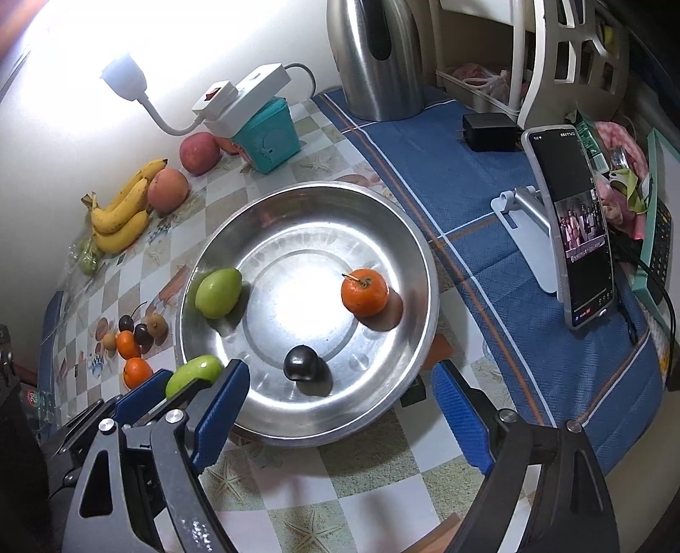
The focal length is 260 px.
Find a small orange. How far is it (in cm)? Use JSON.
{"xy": [364, 290], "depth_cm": 18.8}
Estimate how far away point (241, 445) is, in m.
0.190
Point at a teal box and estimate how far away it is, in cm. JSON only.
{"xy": [267, 139], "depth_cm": 28.0}
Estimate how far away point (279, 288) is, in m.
0.244
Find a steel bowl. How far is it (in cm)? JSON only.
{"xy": [291, 244], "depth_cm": 25.9}
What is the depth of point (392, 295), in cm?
21.3
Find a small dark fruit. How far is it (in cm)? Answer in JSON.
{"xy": [143, 338], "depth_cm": 24.7}
